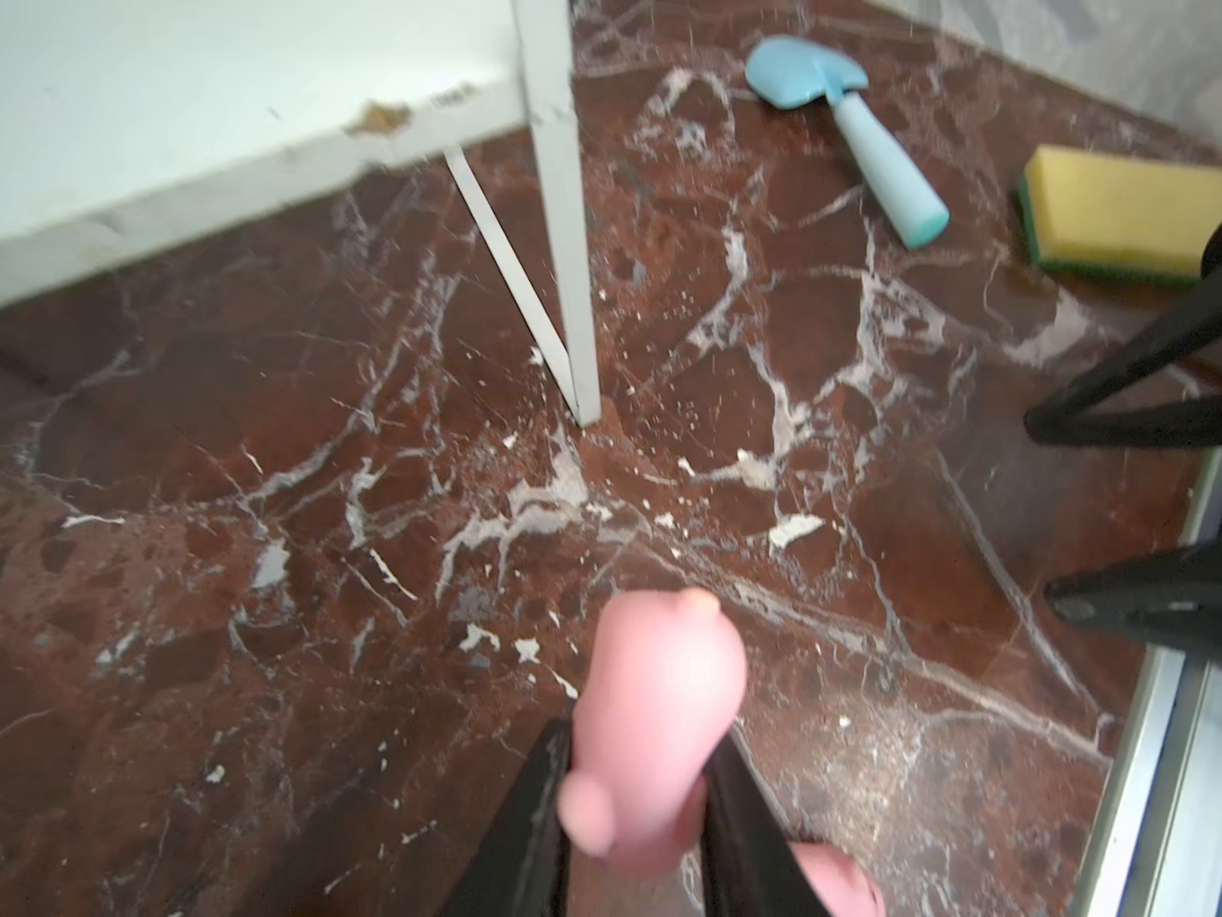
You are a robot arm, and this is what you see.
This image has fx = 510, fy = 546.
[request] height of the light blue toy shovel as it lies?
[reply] 2.3 cm
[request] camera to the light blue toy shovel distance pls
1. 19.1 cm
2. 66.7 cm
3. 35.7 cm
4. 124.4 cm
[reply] 3
